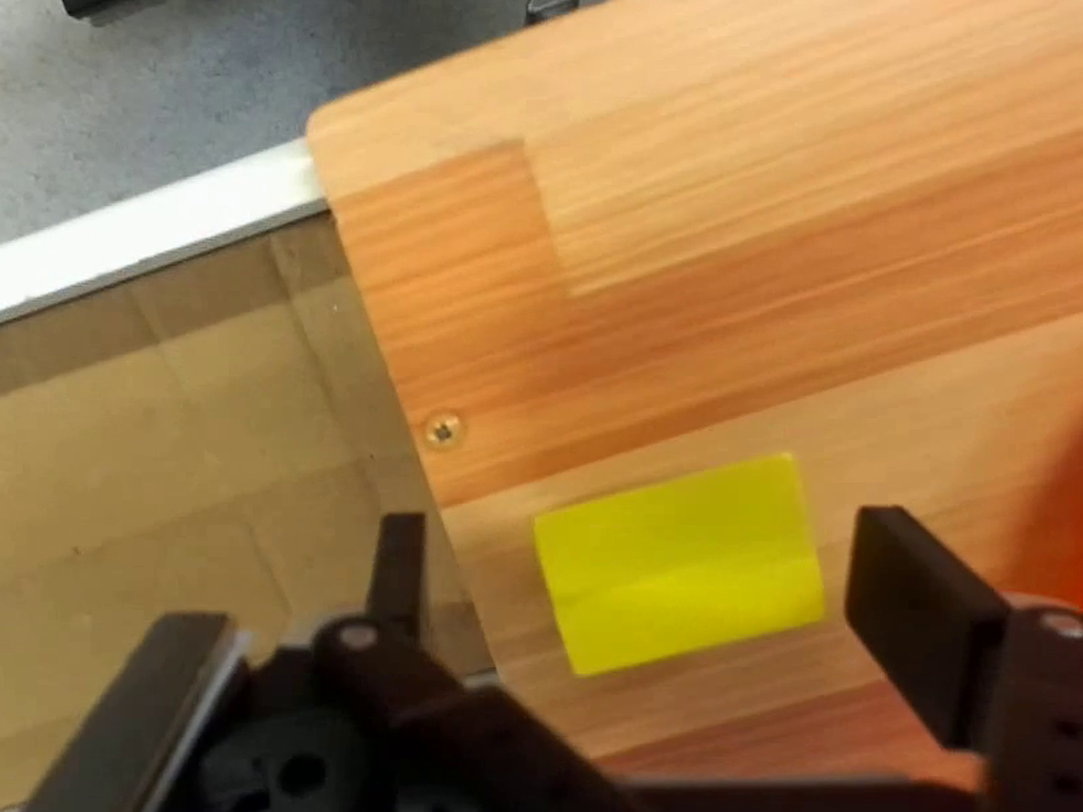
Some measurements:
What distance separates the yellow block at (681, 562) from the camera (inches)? Depth: 7.6 in.
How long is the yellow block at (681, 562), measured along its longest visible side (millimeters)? I'd say 53 mm.
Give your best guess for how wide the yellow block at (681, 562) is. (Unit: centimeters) 3.6 cm, roughly.
